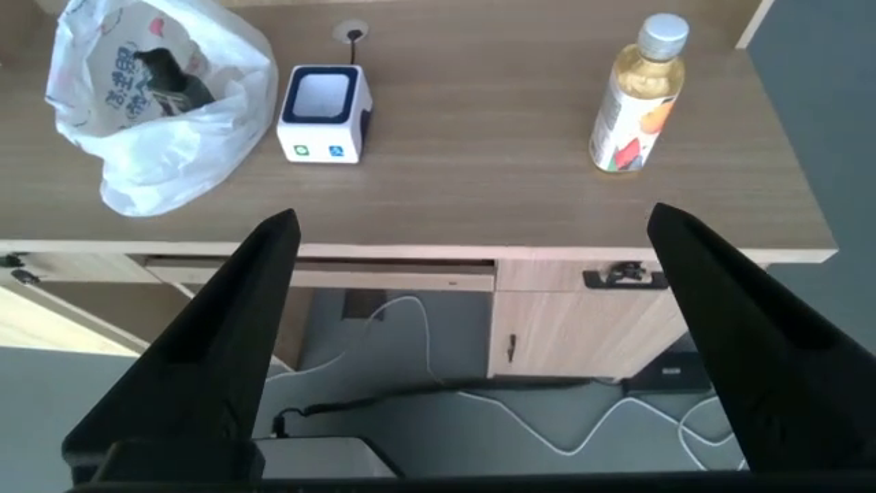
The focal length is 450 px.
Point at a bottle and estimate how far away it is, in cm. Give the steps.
Pixel: (637, 95)
Opposite edges: (608, 83), (673, 103)
Apparent size = √((673 - 608)² + (103 - 83)²) = 68 px
Actual size ≈ 6.6 cm
Depth = focal length · actual size / apparent size = 450 · 6.6 / 68 = 43.7 cm
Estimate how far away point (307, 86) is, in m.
0.565
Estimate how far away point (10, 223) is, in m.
0.559
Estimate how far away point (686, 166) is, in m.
0.551
